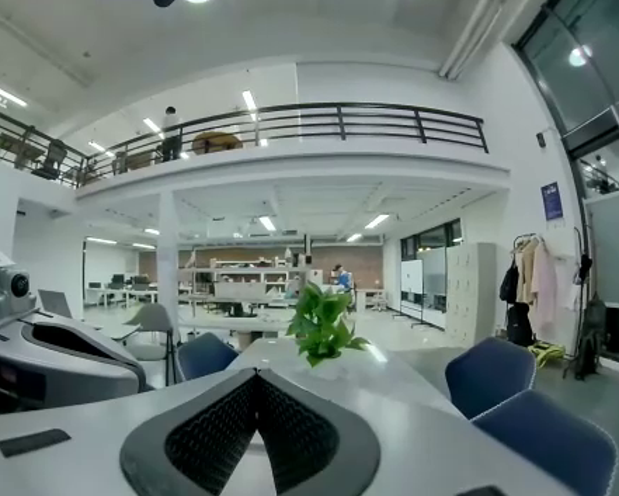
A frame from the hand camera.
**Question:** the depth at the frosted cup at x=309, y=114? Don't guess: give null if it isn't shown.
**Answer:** null

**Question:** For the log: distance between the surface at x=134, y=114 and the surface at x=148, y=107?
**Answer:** Roughly 0.57 m

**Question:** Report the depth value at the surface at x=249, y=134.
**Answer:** Roughly 3.22 m

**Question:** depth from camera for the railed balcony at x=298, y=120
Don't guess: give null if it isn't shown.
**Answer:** Roughly 3.15 m

